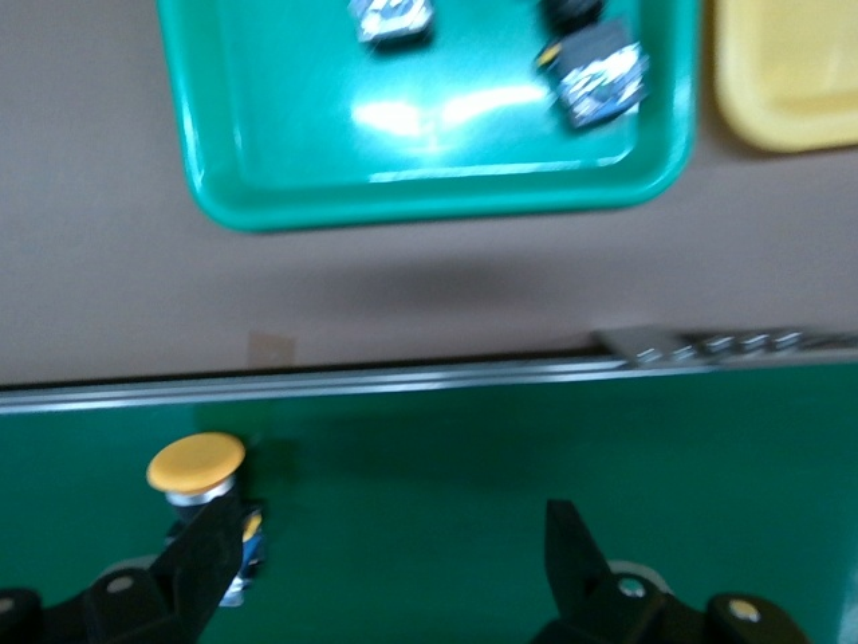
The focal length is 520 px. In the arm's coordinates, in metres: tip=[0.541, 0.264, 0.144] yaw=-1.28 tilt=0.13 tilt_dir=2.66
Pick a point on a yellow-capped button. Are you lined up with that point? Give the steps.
Yellow-capped button: pixel (195, 463)
Spot straight below the gripper: (422, 420)
Gap right in the picture: about -0.101 m
Gap up in the picture: about -0.016 m
Picture right, in the arm's axes = (cos(yaw), sin(yaw)) = (cos(-1.28), sin(-1.28)) = (0.287, -0.958)
Picture up, in the arm's axes = (-sin(yaw), cos(yaw)) = (0.958, 0.287)
Move = gap right * picture right + gap up * picture up = -0.101 * (0.287, -0.958) + (-0.016) * (0.958, 0.287) = (-0.044, 0.092) m
Goal = tip + move = (0.541, 0.264) + (-0.044, 0.092) = (0.497, 0.356) m
Distance to move = sqrt((-0.044)^2 + 0.092^2) = 0.102 m
Lined up (within 0.02 m)? 0.102 >= 0.02, so no
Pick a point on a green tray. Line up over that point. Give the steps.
Green tray: pixel (311, 130)
Spot straight below the gripper: (422, 420)
Gap right in the picture: about -0.063 m
Gap up in the picture: about 0.137 m
Picture right, in the arm's axes = (cos(yaw), sin(yaw)) = (cos(-1.28), sin(-1.28)) = (0.287, -0.958)
Picture up, in the arm's axes = (-sin(yaw), cos(yaw)) = (0.958, 0.287)
Move = gap right * picture right + gap up * picture up = -0.063 * (0.287, -0.958) + 0.137 * (0.958, 0.287) = (0.113, 0.100) m
Goal = tip + move = (0.541, 0.264) + (0.113, 0.100) = (0.654, 0.364) m
Distance to move = sqrt(0.113^2 + 0.100^2) = 0.151 m
Lined up before moving (within 0.02 m)? 0.151 >= 0.02, so no
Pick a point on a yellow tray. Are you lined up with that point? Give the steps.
Yellow tray: pixel (784, 52)
Spot straight below the gripper: (422, 420)
Gap right in the picture: about 0.175 m
Gap up in the picture: about 0.168 m
Picture right, in the arm's axes = (cos(yaw), sin(yaw)) = (cos(-1.28), sin(-1.28)) = (0.287, -0.958)
Picture up, in the arm's axes = (-sin(yaw), cos(yaw)) = (0.958, 0.287)
Move = gap right * picture right + gap up * picture up = 0.175 * (0.287, -0.958) + 0.168 * (0.958, 0.287) = (0.211, -0.119) m
Goal = tip + move = (0.541, 0.264) + (0.211, -0.119) = (0.752, 0.145) m
Distance to move = sqrt(0.211^2 + (-0.119)^2) = 0.242 m
Lined up (within 0.02 m)? 0.242 >= 0.02, so no
